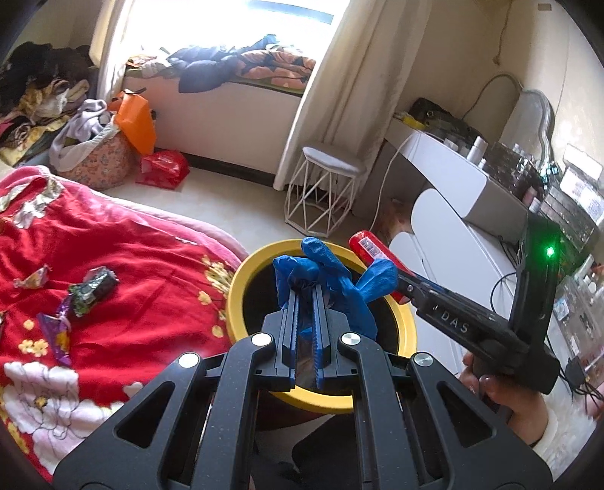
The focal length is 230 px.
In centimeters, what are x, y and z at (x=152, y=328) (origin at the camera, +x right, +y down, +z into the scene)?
(-16.5, 9.8, 20.5)

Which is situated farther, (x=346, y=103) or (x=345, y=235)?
(x=345, y=235)

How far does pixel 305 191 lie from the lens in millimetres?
1164

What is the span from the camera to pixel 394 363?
0.071m

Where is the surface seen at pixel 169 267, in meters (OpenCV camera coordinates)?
(-0.174, 0.036, 0.268)

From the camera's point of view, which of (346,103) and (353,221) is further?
(353,221)

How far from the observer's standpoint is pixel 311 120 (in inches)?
43.48

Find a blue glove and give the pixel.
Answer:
[324, 271]

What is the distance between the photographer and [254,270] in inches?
12.04

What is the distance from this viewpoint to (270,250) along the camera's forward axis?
342 mm

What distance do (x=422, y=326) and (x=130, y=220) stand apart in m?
0.712

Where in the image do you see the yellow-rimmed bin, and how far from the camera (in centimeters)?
(241,278), 28.5 centimeters

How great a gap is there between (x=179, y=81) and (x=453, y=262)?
1687 millimetres

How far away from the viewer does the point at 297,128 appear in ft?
3.556

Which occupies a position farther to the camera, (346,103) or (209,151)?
(209,151)

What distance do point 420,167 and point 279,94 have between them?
2.983 ft

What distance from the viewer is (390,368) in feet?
0.221

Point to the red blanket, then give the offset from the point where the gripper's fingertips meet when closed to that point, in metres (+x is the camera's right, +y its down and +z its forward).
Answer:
(124,248), offset (-0.251, -0.023, 0.129)

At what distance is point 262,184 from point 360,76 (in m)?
0.949

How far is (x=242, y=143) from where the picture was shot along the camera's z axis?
4.535 feet
